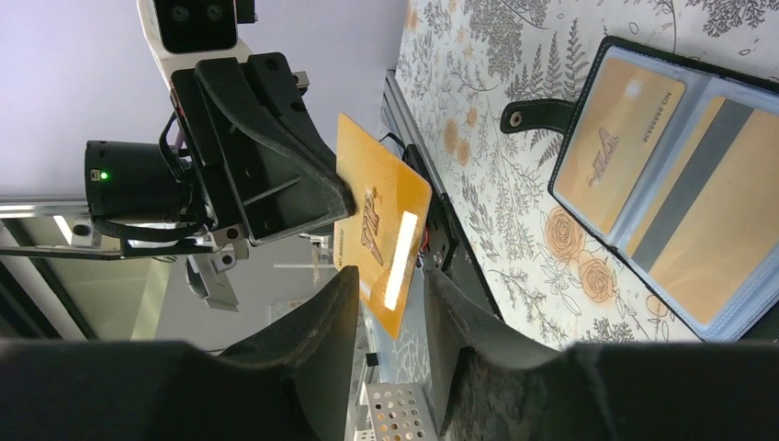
- After the wrist spins the camera half a turn around its viewing axis, where would the gold credit card @ 634,98 be relative to the orange-yellow credit card @ 377,234: left or right?
= left
- If a tool sweeps the orange-yellow credit card @ 377,234 leftward in the camera image, does the orange-yellow credit card @ 377,234 get closer to the gold credit card @ 634,98?
= no
